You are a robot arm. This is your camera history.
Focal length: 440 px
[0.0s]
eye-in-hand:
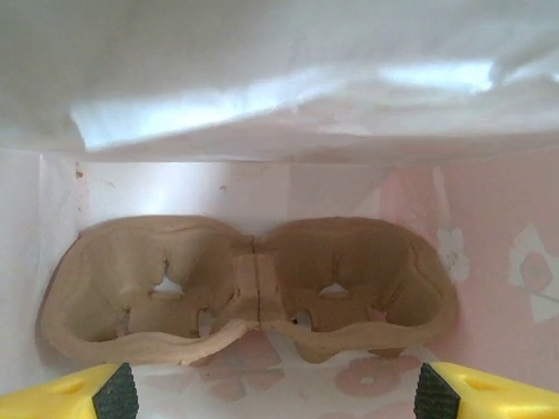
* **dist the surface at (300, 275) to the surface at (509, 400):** 8.6 inches.
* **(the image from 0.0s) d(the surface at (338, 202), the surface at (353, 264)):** 2.0 inches.
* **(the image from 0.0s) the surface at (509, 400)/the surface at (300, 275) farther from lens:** The surface at (300, 275).
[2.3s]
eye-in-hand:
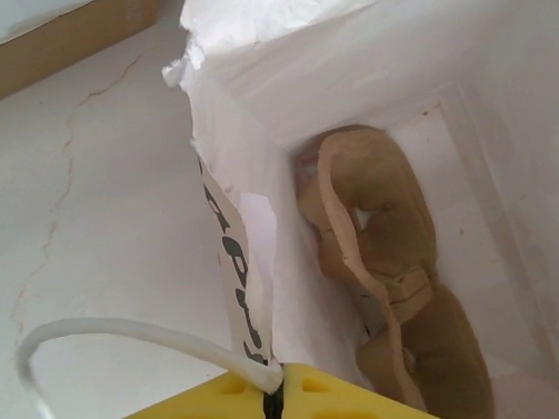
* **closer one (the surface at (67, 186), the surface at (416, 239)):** The surface at (416, 239).
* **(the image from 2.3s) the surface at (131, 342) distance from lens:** 11.0 inches.
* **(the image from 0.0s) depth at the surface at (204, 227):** 10.7 inches.
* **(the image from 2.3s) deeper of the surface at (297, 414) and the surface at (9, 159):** The surface at (9, 159).
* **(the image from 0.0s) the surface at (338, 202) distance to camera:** 12.6 inches.
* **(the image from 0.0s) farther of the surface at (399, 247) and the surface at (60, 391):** The surface at (399, 247).
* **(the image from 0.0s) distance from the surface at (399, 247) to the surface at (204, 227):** 4.9 inches.
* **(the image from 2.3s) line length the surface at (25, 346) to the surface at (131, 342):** 2.5 inches.
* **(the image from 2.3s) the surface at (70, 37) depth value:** 10.7 inches.
